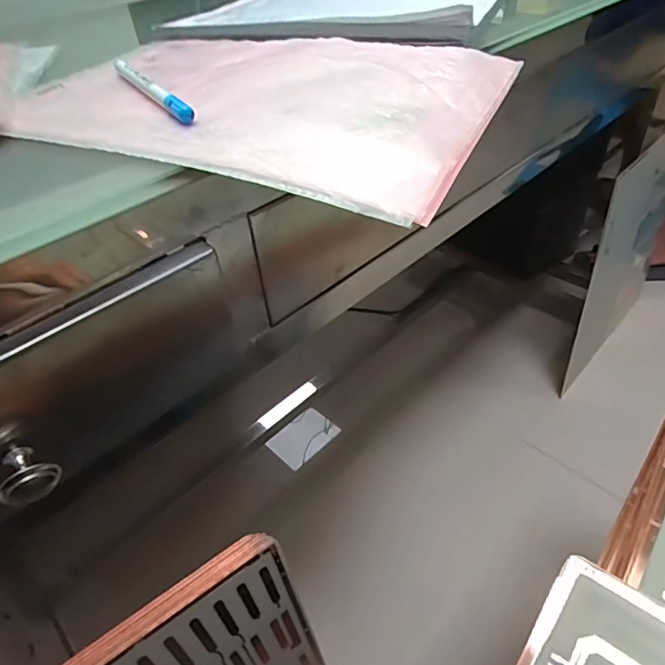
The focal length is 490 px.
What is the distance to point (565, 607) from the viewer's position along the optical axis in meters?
0.267

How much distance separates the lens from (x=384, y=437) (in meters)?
0.983

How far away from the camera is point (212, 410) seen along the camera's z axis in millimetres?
851

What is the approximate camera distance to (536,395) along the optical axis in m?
1.013

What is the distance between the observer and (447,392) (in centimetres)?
103.6

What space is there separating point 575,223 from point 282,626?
105.3 cm

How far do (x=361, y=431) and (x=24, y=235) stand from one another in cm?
83.8

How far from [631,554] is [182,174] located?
1.179ft

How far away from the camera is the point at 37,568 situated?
0.693 metres

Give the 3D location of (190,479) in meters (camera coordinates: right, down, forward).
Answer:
(-0.241, 0.250, 0.828)

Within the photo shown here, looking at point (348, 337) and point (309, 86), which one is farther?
point (348, 337)

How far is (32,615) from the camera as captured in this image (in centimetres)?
73.8

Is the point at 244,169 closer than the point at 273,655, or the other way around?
the point at 244,169

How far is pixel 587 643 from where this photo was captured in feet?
0.839

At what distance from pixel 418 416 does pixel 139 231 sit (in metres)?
0.847

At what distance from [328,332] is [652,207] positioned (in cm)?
68.0

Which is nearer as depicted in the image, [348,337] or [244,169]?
[244,169]

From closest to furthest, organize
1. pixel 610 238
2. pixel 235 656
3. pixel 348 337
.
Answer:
1. pixel 235 656
2. pixel 610 238
3. pixel 348 337

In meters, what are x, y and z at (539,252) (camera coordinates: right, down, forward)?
(0.461, -0.178, 1.090)

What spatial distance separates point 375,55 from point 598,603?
0.366 meters

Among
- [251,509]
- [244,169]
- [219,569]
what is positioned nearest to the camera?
[244,169]

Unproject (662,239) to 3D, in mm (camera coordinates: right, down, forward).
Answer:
(842, -238, 1248)

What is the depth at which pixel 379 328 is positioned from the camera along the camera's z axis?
108.2 cm
